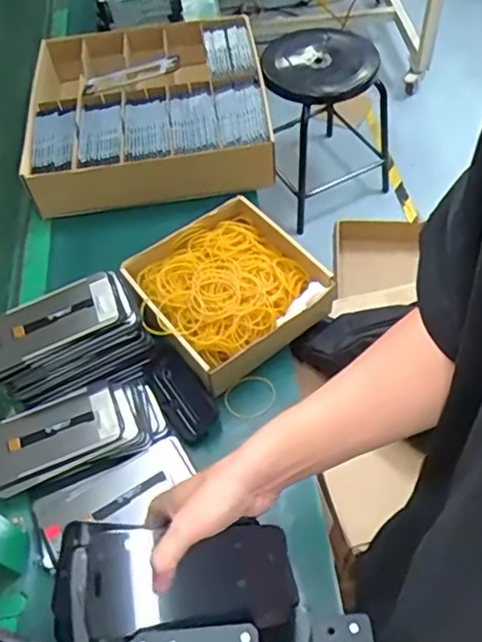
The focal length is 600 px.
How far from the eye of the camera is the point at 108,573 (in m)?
0.50

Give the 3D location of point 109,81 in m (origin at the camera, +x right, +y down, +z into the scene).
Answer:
(-0.212, -0.387, 0.955)

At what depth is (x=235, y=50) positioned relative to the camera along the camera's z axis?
99.1 centimetres

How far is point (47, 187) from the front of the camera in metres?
0.84

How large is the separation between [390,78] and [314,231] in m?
0.81

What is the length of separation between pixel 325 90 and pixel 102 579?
55.93 inches

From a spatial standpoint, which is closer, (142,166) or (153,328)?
(153,328)

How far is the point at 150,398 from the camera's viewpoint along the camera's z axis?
70.7 centimetres

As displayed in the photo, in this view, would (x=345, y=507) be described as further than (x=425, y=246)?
Yes

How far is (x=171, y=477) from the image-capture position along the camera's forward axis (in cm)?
65.5

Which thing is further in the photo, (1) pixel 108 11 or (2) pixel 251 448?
(1) pixel 108 11

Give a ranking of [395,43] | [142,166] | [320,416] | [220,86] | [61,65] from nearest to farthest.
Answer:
[320,416], [142,166], [220,86], [61,65], [395,43]

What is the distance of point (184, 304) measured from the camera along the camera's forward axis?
70.8cm

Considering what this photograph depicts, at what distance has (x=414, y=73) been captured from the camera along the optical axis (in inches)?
87.14

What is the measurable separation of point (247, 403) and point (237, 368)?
0.166 ft

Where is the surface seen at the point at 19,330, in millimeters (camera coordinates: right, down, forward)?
(-244, 10, 668)

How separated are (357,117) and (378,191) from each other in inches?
14.28

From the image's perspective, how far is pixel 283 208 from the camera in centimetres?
183.0

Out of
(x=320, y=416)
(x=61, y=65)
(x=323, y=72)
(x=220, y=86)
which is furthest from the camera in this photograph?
(x=323, y=72)

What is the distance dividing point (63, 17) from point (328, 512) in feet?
3.76

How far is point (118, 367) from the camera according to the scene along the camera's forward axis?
27.75 inches

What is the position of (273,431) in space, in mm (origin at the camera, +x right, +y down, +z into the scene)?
(26, 88, 490)

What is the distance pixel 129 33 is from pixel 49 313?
61.0cm
